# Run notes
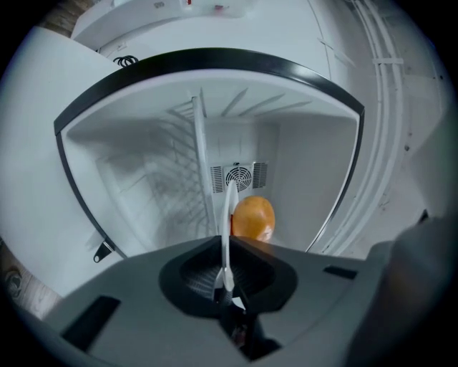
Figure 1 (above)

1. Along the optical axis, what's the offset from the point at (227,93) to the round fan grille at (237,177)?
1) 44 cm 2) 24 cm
2)
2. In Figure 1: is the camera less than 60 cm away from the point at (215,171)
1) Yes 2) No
1)
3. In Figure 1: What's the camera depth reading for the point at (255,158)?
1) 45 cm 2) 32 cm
2)
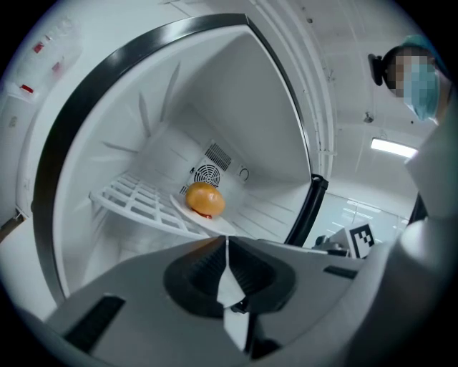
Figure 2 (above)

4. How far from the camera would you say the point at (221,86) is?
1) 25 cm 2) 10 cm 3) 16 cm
3)
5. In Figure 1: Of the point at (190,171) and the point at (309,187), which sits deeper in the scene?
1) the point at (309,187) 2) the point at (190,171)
2)
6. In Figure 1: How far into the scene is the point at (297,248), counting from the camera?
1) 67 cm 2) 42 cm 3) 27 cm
3)
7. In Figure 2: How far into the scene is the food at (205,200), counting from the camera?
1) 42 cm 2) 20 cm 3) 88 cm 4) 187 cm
2)
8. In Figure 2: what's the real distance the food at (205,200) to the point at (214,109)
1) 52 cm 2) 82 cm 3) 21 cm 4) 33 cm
3)
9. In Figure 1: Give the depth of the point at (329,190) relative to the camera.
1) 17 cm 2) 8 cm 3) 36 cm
1)
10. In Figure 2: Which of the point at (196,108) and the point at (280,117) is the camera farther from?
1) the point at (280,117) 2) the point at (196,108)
2)
